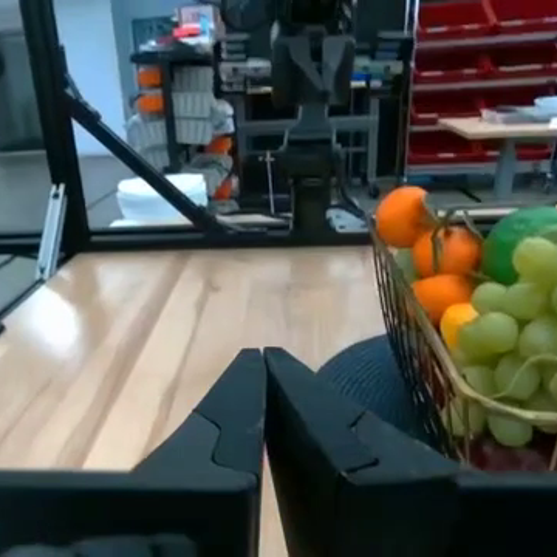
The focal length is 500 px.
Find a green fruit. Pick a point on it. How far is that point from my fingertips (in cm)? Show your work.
Where the fingertips would meet: pixel (259, 366), depth: about 10.9 cm
Green fruit: pixel (495, 263), depth: about 29.3 cm
Forward = object depth - fingertip depth = 29.3 - 10.9 = 18.4 cm
Right of the fingertips: about 15.7 cm
Down from the fingertips: about -2.9 cm
Distance = sqrt(forward^2 + right^2 + down^2) = sqrt(18.4^2 + 15.7^2 + (-2.9)^2) = 24.4 cm
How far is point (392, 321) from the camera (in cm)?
37.5
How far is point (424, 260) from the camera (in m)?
0.330
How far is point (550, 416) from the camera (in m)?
0.164
